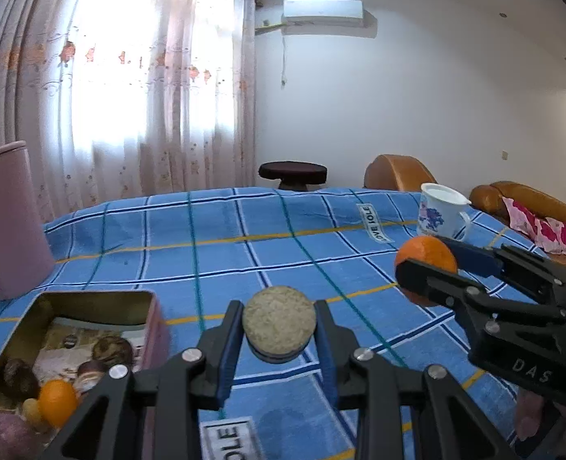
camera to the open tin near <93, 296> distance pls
17.7 cm
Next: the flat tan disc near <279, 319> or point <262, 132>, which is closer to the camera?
the flat tan disc near <279, 319>
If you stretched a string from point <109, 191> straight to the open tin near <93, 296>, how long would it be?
108.1 cm
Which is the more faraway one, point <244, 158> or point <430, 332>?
point <244, 158>
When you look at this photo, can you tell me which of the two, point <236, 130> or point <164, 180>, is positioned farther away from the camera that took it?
point <236, 130>
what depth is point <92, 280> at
25.9 cm
